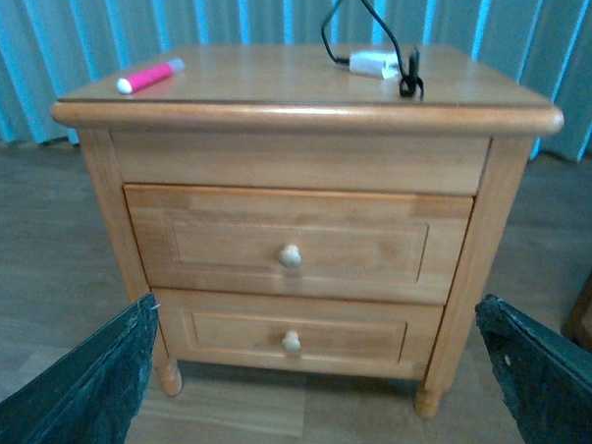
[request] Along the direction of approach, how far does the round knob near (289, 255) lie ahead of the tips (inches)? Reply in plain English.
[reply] Counting only the direction the gripper points, the round knob near (289, 255) is ahead of the jaw tips by 10.8 in.
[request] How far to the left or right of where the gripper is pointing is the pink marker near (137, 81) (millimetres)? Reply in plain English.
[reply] Laterally, the pink marker near (137, 81) lies away from the gripper tips by 154 mm left.
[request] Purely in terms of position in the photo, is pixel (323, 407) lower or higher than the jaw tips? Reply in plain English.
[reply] In the photo, pixel (323, 407) appears lower than the jaw tips.
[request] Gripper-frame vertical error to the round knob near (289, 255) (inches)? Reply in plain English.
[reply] The TCP, moving up or down in the tool frame to center on the round knob near (289, 255), needs to go 7.2 in down.
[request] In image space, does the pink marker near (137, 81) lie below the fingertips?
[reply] No.
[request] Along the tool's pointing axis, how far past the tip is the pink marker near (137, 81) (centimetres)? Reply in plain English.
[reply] The remaining forward travel before the fingers are even with the pink marker near (137, 81) is 33.8 cm.
